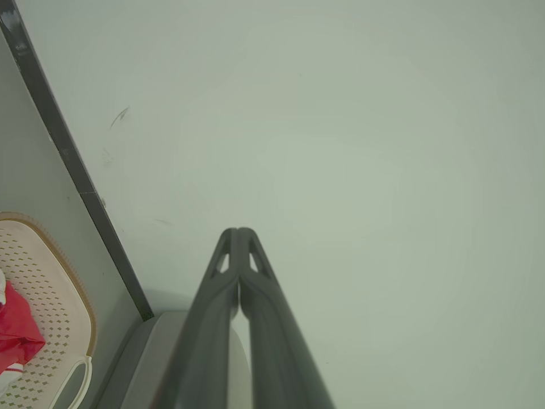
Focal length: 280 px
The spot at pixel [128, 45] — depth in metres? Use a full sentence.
Measured from the camera, the spot at pixel [128, 45] is 0.439 m away.
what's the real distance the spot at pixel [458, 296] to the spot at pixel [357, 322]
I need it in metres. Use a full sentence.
distance from the spot at pixel [458, 296] to the spot at pixel [357, 322] is roughly 0.256 m
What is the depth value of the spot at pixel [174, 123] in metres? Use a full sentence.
The z-distance from the camera to the spot at pixel [174, 123] is 0.513 m.
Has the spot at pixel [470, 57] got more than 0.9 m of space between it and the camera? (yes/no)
No.
